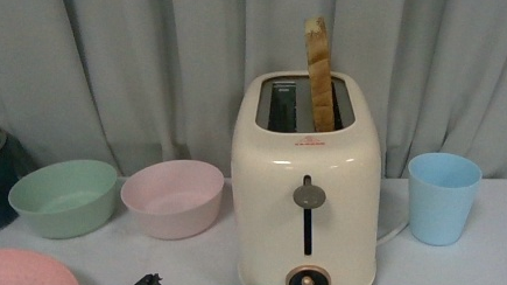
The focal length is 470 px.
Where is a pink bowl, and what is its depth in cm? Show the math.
Pixel: (173, 196)
Edge pixels: (122, 199), (220, 199)
Size in the image = 220 - 122 = 98 px
Actual size ≈ 11.5 cm
Distance from the camera = focal length · actual size / size in the image = 470 · 11.5 / 98 = 55.2 cm
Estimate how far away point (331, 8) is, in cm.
50.2
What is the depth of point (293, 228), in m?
0.380
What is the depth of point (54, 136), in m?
0.589
